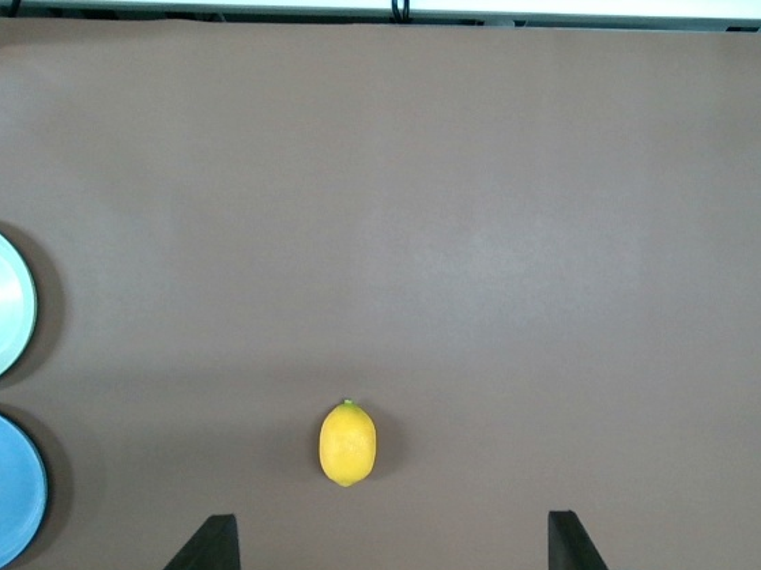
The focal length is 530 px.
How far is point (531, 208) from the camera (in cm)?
60.4
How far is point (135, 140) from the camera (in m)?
0.592
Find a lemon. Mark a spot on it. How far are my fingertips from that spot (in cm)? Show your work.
Where the fingertips would meet: pixel (394, 520), depth: about 16.4 cm
Lemon: pixel (349, 438), depth: about 54.6 cm
Ahead = object depth - fingertip depth = 54.6 - 16.4 = 38.2 cm
Right of the fingertips: about -7.2 cm
Down from the fingertips: about 5.4 cm
Straight-line distance = sqrt(ahead^2 + right^2 + down^2) = sqrt(38.2^2 + (-7.2)^2 + 5.4^2) = 39.2 cm
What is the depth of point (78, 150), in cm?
59.1
